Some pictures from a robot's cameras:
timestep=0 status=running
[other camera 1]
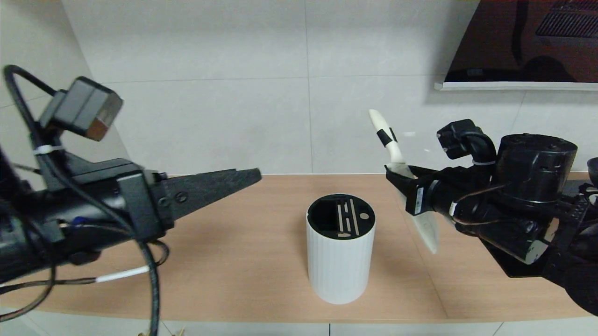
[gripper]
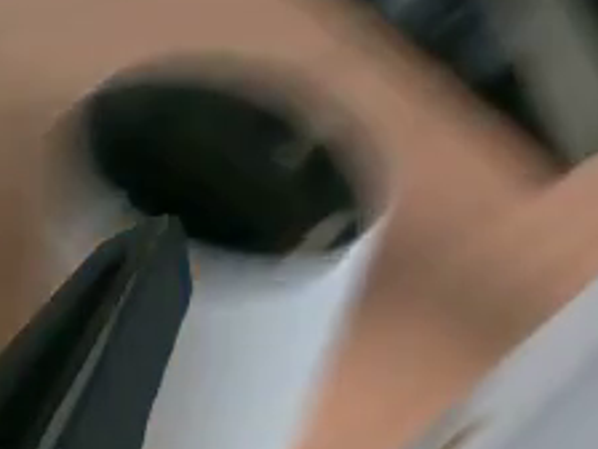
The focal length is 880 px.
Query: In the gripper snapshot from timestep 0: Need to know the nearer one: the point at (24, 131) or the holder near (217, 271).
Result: The holder near (217, 271)
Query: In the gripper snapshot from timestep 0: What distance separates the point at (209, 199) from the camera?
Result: 41cm
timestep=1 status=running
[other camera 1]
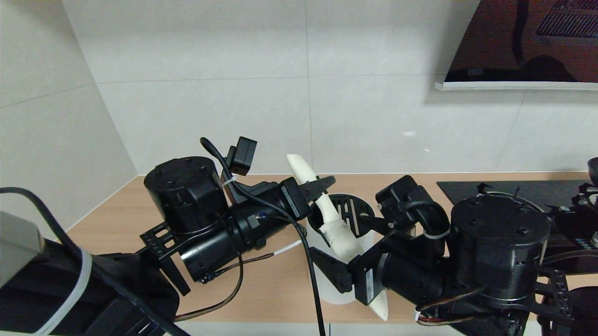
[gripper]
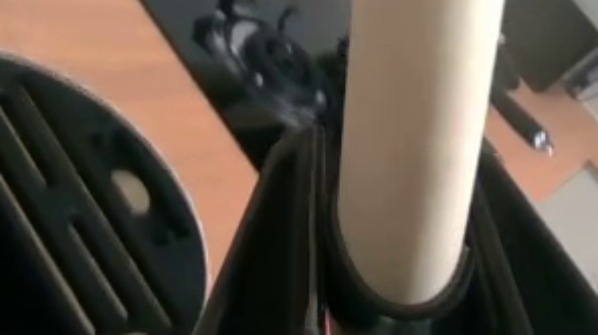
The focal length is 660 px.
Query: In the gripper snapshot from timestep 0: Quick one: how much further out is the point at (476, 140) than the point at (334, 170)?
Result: 41cm
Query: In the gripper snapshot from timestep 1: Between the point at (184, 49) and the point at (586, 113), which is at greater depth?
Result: The point at (586, 113)
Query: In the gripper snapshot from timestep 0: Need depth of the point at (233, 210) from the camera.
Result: 40cm
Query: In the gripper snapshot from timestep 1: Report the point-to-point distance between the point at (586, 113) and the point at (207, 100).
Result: 153cm
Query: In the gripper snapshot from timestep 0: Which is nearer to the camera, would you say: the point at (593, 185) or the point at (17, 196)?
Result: The point at (17, 196)
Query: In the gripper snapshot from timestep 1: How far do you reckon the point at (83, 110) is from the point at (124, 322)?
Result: 9cm
